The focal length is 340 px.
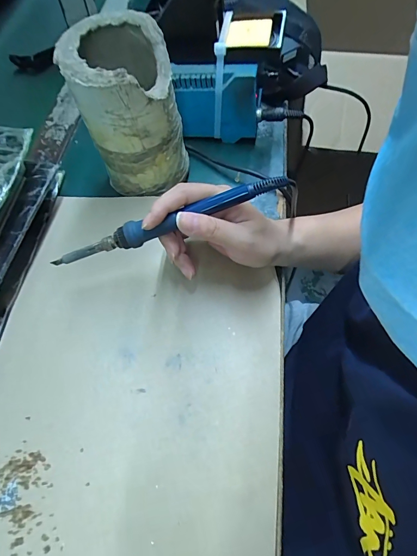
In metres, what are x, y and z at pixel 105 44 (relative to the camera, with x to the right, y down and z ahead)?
(-0.103, -0.234, 0.339)

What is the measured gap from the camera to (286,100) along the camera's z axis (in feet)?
1.628

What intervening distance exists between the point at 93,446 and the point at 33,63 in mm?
592

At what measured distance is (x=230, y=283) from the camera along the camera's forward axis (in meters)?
0.348

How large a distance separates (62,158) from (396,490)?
0.487 m

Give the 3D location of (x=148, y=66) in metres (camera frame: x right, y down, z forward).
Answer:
(-0.061, -0.213, 0.340)

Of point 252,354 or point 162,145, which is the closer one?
point 252,354

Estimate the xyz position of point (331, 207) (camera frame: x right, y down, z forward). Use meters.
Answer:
(0.344, -0.198, 0.940)

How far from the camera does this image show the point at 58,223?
0.396 metres

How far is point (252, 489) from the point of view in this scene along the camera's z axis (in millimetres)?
262

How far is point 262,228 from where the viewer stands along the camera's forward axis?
0.291 meters

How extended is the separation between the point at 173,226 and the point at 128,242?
0.134 feet

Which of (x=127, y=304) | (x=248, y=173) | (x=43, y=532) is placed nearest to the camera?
(x=43, y=532)

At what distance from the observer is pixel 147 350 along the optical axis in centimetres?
31.8

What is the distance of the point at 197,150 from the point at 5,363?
329mm

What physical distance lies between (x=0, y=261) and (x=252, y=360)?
0.834 ft

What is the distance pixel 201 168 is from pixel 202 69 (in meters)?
0.109

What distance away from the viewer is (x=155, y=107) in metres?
0.314

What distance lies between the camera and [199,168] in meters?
0.432

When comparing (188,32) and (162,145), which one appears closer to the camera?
(162,145)

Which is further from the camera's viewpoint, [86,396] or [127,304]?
[127,304]

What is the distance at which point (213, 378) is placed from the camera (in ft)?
0.982

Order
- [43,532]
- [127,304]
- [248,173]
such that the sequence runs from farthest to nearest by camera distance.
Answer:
[248,173] → [127,304] → [43,532]
